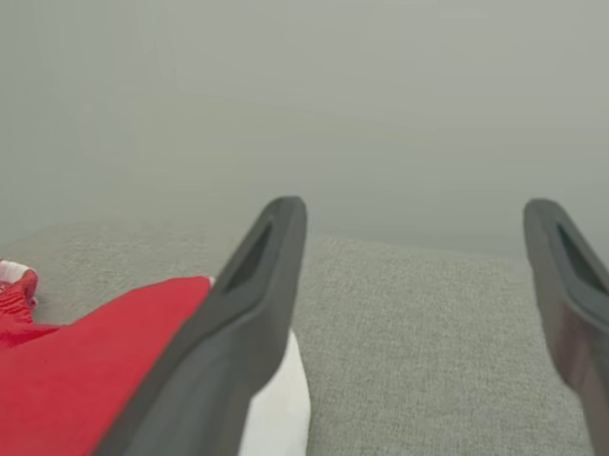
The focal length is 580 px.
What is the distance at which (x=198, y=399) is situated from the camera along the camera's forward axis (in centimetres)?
7.2

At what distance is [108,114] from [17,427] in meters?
0.586

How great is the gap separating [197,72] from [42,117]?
229mm

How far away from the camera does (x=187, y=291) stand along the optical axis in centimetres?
30.1

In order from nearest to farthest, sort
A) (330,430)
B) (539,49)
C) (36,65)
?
1. (330,430)
2. (539,49)
3. (36,65)

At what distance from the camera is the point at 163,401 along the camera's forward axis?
7.2 cm

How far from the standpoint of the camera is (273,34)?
0.659m

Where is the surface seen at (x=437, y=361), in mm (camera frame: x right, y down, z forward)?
(69, 70, 299)

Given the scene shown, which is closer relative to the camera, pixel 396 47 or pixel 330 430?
pixel 330 430

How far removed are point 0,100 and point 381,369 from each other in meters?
0.707

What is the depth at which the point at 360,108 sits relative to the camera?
0.668m

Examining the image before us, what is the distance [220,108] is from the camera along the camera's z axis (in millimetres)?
723

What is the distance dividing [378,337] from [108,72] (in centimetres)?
56.3

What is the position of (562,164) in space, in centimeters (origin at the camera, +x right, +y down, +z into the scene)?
(29.6, -7.1, 62.3)

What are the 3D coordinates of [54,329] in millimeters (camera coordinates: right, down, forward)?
(-113, 47, 303)

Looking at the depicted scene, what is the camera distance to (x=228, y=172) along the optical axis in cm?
76.3

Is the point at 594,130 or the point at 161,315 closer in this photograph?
the point at 161,315

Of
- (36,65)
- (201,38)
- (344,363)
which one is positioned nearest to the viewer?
(344,363)

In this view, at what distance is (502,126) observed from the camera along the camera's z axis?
2.046 feet

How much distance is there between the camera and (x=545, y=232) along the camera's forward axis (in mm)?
88

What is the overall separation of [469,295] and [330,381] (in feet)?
0.374

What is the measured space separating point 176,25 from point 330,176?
247mm

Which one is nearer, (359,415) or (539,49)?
(359,415)
